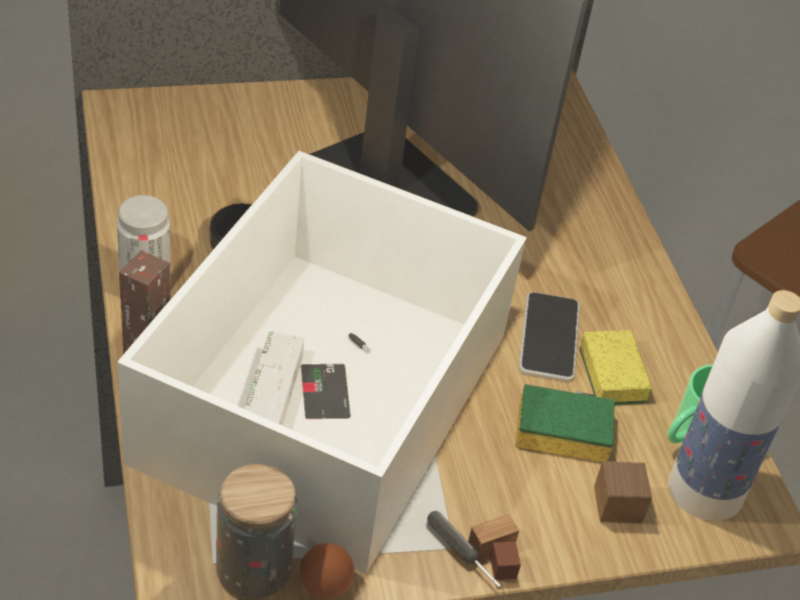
**Distance of the jar at (255, 531) from the lens?**
1.34m

**How far is the bottle at (739, 412) from me, looking through this camera?**
1.43m

**how far away is the screwdriver at (455, 540) from the camera in this shot**
1.48m

**How far do you reckon the screwdriver at (455, 540) is from the block at (493, 534)?**
0.04m

**Estimate the true distance between the bottle at (739, 412) and the point at (785, 534).**
0.21m

**Report the depth value at the point at (785, 534).**
1.56m

**At what distance from the camera does the block at (493, 534) appear?**
1.48m

